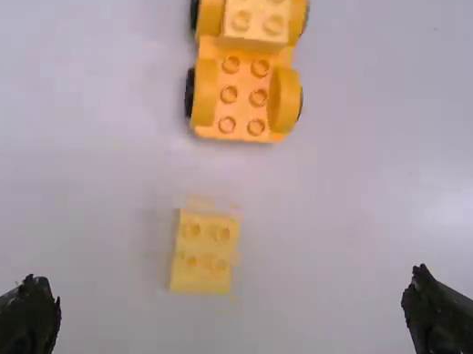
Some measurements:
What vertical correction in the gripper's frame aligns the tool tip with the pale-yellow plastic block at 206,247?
Down by 4.7 centimetres.
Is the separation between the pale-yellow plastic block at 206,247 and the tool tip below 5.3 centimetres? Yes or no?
No.
